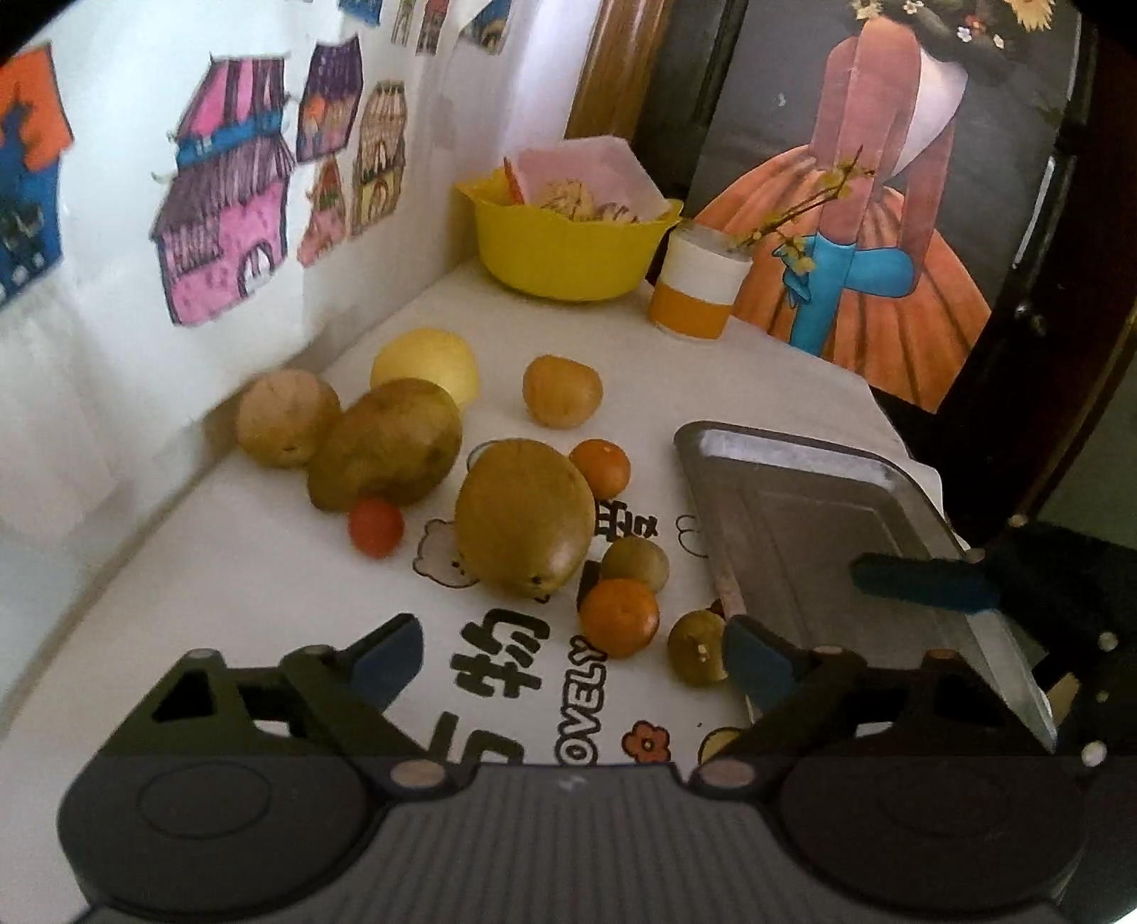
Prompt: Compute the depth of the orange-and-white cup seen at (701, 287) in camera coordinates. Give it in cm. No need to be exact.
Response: 45 cm

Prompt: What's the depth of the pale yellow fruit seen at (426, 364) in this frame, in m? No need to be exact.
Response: 0.25 m

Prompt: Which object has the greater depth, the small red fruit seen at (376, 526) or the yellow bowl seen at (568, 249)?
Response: the yellow bowl

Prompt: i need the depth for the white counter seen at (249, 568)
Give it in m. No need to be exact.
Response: 0.18 m

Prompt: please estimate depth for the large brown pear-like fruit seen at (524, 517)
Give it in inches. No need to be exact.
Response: 7 in

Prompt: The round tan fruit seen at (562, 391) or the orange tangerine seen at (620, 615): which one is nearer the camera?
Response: the orange tangerine

